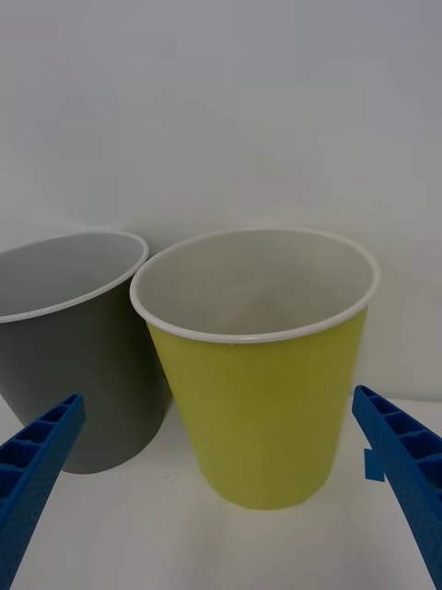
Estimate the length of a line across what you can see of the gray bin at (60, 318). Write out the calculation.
Actual size ≈ 28.3 cm
Edges: (69, 236), (86, 472)
Apparent size = √((86 − 69)² + (472 − 236)²) = 237 px
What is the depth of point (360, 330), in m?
0.267
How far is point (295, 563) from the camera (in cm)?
31.3
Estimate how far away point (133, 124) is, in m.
0.386
